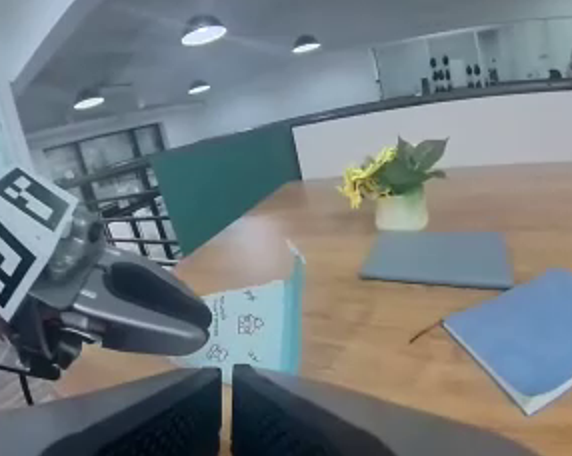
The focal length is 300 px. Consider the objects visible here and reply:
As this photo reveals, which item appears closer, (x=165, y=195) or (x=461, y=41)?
(x=165, y=195)

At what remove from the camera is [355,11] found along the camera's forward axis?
4463mm

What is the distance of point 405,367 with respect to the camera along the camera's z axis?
0.307 meters

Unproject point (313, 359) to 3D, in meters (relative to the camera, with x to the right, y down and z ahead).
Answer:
(0.034, 0.152, 0.343)

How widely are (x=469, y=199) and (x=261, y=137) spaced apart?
750mm

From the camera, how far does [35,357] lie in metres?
0.175

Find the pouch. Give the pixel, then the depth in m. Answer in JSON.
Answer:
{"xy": [263, 325], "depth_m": 0.336}

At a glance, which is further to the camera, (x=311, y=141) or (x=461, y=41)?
(x=461, y=41)

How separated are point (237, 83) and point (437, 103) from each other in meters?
4.975

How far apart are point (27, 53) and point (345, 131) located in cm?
279.9

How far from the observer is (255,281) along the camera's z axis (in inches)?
21.02

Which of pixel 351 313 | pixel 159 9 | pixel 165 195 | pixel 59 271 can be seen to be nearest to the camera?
pixel 59 271

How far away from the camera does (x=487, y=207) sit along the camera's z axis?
60.6 cm

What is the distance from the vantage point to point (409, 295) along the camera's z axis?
417 mm

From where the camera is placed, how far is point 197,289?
0.539m

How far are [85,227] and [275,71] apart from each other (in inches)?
221.26

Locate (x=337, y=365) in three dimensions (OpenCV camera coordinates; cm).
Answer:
(6.0, 15.3, 32.9)

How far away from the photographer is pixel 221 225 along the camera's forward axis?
4.392 ft
